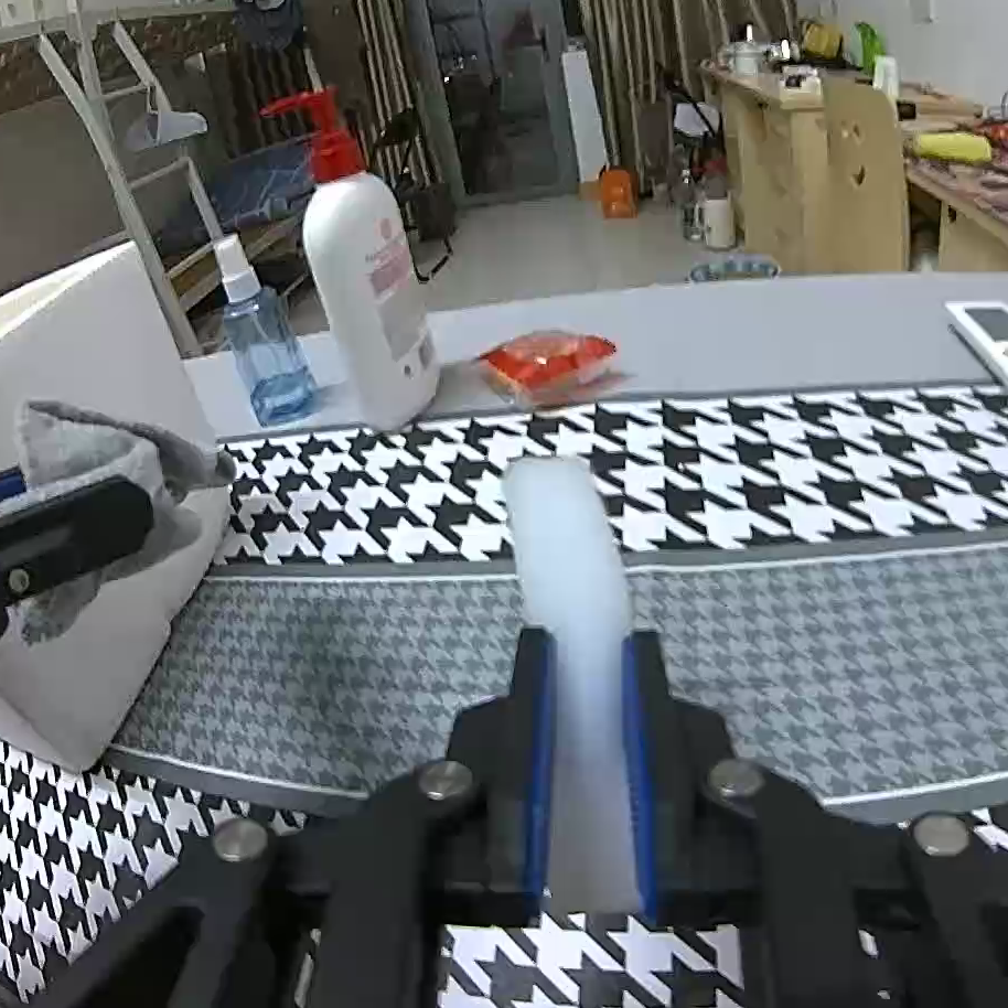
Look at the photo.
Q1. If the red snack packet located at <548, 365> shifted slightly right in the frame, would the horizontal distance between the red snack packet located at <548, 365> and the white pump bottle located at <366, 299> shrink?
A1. no

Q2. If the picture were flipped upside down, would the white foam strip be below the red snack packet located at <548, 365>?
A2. no

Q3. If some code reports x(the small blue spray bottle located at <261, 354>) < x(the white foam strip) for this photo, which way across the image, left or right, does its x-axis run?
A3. right

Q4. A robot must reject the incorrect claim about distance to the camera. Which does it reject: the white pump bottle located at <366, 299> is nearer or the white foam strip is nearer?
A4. the white pump bottle is nearer

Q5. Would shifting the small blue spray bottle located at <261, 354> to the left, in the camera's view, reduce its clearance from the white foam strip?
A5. no

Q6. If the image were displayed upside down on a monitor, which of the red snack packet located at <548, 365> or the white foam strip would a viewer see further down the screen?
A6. the red snack packet

